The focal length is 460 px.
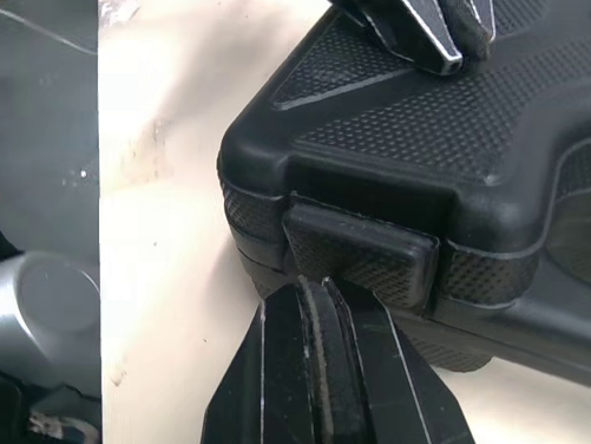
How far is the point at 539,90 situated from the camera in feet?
0.283

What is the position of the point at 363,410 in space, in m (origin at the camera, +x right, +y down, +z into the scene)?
(0.009, 0.024, 0.059)

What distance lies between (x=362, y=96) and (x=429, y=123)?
16 millimetres

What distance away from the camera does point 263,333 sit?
7.0cm

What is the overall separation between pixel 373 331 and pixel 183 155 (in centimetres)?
13.7

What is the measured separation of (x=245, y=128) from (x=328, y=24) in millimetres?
40

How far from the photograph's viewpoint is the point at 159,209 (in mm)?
167

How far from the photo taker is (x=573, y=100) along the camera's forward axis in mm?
84

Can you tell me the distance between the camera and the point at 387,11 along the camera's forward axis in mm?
99

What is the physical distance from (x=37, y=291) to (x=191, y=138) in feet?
0.610

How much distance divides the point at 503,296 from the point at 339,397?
3.7 cm

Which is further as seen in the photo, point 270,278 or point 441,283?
point 270,278

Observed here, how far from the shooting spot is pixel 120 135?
20.1 cm

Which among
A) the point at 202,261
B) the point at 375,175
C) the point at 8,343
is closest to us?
the point at 375,175

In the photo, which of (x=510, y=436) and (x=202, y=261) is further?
(x=202, y=261)

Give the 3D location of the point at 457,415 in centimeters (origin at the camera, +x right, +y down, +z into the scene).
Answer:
(2.1, 2.6, 6.1)

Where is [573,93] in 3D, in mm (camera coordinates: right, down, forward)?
(50, -23, 85)

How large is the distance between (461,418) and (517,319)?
0.030m

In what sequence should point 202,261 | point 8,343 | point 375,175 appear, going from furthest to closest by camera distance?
point 8,343 > point 202,261 > point 375,175

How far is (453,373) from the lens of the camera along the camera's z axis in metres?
0.108

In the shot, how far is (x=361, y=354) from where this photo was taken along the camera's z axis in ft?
0.216

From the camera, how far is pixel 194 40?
25.3 cm
